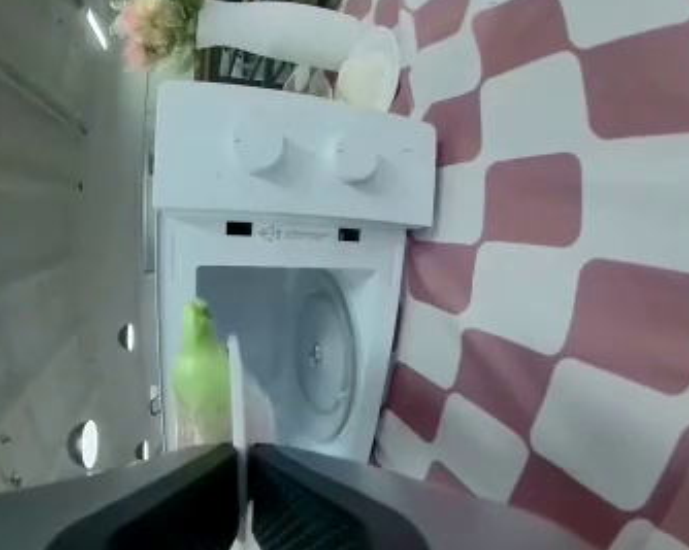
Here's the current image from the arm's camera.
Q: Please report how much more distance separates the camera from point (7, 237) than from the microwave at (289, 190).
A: 6.1 feet.
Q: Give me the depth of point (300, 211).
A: 0.8 feet.
